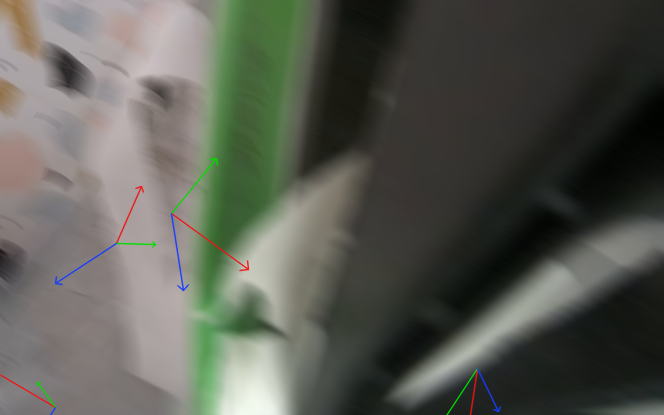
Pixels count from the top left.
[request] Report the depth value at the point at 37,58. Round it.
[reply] approximately 35 cm
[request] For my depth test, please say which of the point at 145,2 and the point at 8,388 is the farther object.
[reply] the point at 145,2
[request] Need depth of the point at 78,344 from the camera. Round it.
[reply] approximately 32 cm
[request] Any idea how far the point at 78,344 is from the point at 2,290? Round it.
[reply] approximately 11 cm
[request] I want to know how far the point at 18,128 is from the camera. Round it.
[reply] approximately 35 cm
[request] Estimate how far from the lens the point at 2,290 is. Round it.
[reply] approximately 37 cm
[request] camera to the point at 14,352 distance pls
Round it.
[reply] approximately 32 cm
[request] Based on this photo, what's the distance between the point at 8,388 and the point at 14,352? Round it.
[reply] approximately 3 cm
